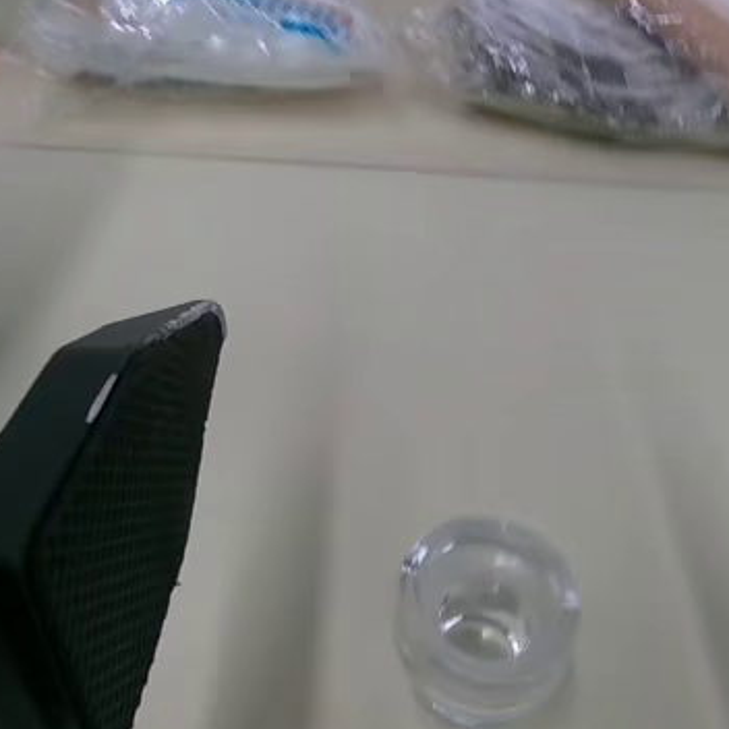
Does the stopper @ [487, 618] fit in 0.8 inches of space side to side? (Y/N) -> N.
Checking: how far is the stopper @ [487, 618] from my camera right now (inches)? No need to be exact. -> It's 6 inches away.
